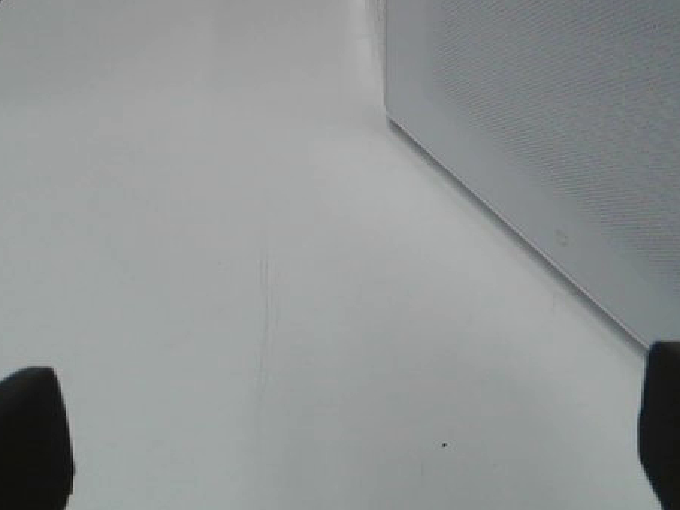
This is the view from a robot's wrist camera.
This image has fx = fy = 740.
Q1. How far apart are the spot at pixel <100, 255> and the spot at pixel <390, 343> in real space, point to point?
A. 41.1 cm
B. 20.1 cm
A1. B

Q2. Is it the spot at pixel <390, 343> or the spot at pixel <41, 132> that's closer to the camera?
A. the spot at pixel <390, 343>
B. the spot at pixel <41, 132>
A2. A

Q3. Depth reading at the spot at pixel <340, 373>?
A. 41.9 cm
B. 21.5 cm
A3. A

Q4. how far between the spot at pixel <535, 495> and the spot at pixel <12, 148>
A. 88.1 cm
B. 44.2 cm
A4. B

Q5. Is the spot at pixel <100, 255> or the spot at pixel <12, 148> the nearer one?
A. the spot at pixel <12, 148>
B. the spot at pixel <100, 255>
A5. B

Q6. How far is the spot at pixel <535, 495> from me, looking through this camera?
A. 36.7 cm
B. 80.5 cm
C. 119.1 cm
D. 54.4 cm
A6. A

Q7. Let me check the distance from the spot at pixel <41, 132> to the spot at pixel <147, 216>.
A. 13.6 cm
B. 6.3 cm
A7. A

